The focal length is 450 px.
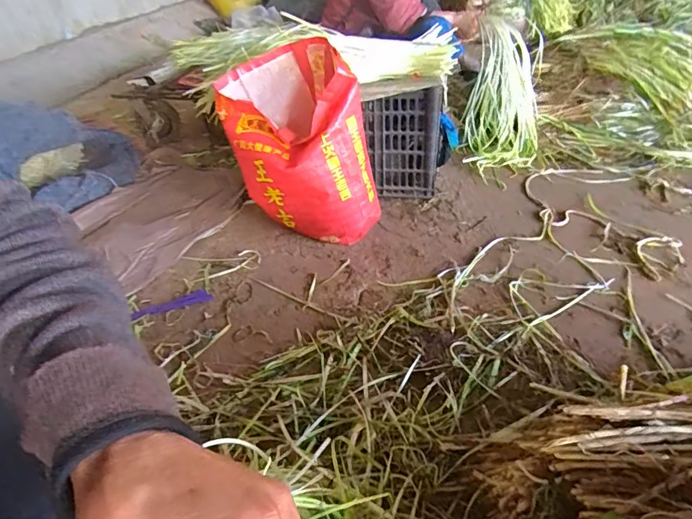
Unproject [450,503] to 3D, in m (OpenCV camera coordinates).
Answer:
(0.133, 0.310, 0.572)

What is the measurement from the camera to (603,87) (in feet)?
4.711

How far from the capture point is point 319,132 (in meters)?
0.908

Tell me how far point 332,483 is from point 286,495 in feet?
1.213

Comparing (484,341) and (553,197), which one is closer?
(484,341)

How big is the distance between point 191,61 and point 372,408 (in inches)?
66.04

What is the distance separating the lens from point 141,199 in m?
1.279

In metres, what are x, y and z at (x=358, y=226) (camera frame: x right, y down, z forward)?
(0.030, -0.078, 1.050)

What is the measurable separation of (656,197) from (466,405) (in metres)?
0.911

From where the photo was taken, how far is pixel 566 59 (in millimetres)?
1466

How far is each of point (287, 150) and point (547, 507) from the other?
765 mm

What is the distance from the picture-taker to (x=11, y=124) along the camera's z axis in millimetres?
1224

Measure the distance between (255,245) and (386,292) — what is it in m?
0.355

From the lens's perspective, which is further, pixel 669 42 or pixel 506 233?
pixel 669 42

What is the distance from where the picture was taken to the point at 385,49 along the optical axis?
3.843 ft

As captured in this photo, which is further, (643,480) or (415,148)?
(415,148)

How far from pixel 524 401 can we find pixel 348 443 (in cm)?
28.3

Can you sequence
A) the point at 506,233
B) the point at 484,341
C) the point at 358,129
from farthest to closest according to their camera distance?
the point at 506,233 → the point at 358,129 → the point at 484,341

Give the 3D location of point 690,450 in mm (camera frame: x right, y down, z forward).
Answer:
(294, 163, 384)

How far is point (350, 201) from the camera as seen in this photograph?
1002 mm

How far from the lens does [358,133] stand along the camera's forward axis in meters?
0.922

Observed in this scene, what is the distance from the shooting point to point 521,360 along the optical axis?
2.473 ft

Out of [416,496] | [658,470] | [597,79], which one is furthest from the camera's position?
[597,79]
